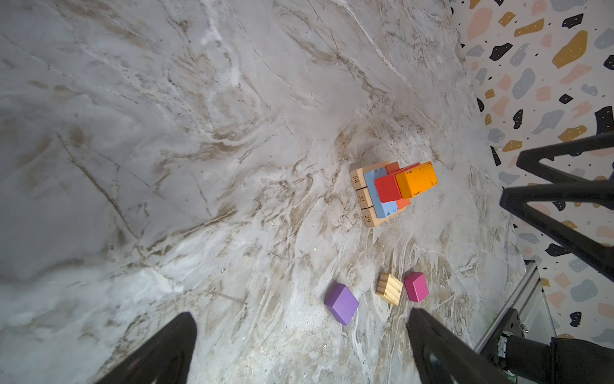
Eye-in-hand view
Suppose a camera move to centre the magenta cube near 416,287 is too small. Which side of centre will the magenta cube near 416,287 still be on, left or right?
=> Right.
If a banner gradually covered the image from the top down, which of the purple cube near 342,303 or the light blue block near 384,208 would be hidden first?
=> The light blue block.
